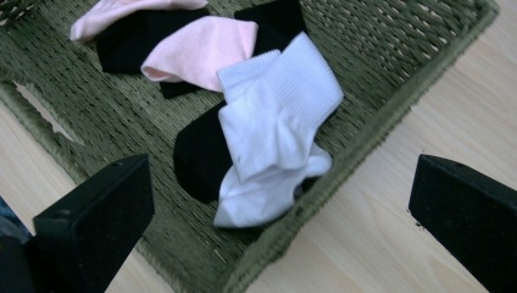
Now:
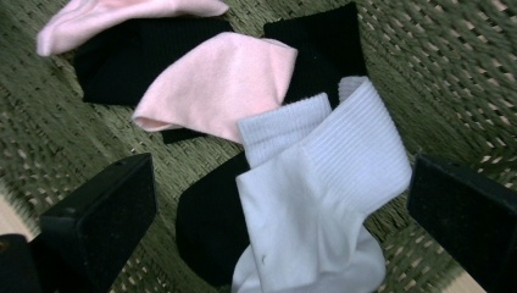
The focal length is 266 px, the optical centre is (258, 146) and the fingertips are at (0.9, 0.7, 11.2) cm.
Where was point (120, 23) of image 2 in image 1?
[131, 13]
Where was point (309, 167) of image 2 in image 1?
[268, 91]
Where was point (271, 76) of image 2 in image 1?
[240, 42]
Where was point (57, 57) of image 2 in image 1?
[83, 46]
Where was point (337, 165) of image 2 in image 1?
[288, 90]
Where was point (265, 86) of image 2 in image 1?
[236, 48]
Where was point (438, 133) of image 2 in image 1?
[367, 77]
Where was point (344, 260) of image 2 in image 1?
[301, 160]
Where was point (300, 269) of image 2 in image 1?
[265, 157]
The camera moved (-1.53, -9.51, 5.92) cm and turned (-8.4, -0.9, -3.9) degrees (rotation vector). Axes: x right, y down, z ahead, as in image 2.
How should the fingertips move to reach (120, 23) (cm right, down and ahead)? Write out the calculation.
In image 1: (131, 13)
Lens distortion: small
With the camera's turn undone = (131, 13) rotated by (8.4, 0.9, 3.9) degrees = (136, -48)
Disparity in y = -48 − 23 = -71 px
Pixels from centre = -48 − 146 = -194 px
Depth = (focal length × move down − pixels from centre × move ahead) / disparity = (266 × (-9.51) − (-194) × 5.92) / (-71) = (-2529.66 − (-1148.48)) / (-71) = -1381.18 / (-71) = 19.5 cm
Right of the camera = (x − centre x) × depth / focal length = (120 − 258) × 19.5 / 266 = -10.1 cm
Down from the camera = (y − centre y) × depth / focal length = (23 − 146) × 19.5 / 266 = -9.0 cm
From the fingertips = (right, down, depth) − fingertips = (-10.1, -9.0, 19.5) − (0.9, 0.7, 11.2) = (-11.0, -9.7, 8.3) cm
Between the fingers? no
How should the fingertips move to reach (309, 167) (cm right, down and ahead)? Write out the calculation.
In image 1: (268, 91)
Lens distortion: small
With the camera's turn undone = (268, 91) rotated by (8.4, 0.9, 3.9) degrees = (278, 50)
Disparity in y = 50 − 167 = -117 px
Pixels from centre = 50 − 146 = -96 px
Depth = (focal length × move down − pixels from centre × move ahead) / disparity = (266 × (-9.51) − (-96) × 5.92) / (-117) = (-2529.66 − (-568.32)) / (-117) = -1961.34 / (-117) = 16.8 cm
Right of the camera = (x − centre x) × depth / focal length = (309 − 258) × 16.8 / 266 = 3.2 cm
Down from the camera = (y − centre y) × depth / focal length = (167 − 146) × 16.8 / 266 = 1.3 cm
From the fingertips = (right, down, depth) − fingertips = (3.2, 1.3, 16.8) − (0.9, 0.7, 11.2) = (2.3, 0.6, 5.6) cm
Between the fingers? no
